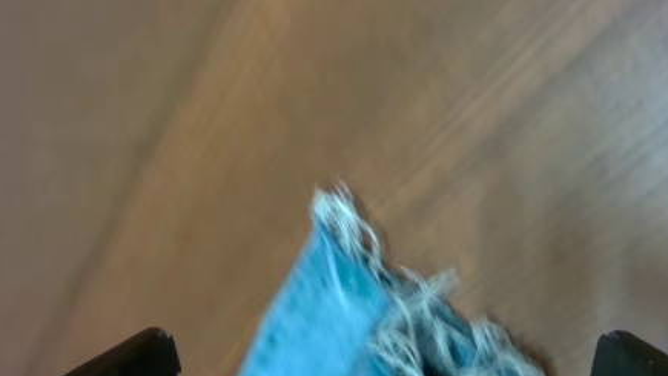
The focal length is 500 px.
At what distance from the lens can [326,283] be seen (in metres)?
0.244

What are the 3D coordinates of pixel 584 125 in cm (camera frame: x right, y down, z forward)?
(8.4, -2.1, 15.9)

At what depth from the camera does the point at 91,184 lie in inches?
13.93

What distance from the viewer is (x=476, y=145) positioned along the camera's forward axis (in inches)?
7.34

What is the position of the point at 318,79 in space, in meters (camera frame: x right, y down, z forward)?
(-0.007, -0.053, 0.242)

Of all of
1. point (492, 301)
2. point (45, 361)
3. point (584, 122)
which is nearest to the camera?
point (584, 122)

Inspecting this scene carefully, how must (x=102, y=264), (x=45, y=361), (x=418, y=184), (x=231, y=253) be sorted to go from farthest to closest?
(x=45, y=361), (x=102, y=264), (x=231, y=253), (x=418, y=184)

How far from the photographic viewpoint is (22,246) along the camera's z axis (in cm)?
36.9

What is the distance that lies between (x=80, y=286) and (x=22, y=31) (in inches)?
10.27

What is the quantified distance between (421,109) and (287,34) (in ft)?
0.301

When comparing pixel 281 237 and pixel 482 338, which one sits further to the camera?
pixel 281 237

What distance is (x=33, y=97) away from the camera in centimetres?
27.6

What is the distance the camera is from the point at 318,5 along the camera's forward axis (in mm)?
240

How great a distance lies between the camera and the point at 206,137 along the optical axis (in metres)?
0.308

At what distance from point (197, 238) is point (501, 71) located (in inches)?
8.49

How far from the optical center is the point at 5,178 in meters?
0.312

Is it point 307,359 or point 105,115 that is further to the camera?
point 105,115

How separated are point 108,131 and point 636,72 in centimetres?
29.2

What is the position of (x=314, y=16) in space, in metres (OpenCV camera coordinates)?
(-0.009, -0.084, 0.243)

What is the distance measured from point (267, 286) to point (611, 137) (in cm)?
18.8

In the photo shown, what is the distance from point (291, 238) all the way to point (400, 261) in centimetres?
6.9

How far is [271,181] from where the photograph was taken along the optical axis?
0.270 meters

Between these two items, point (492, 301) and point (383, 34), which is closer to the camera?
point (492, 301)
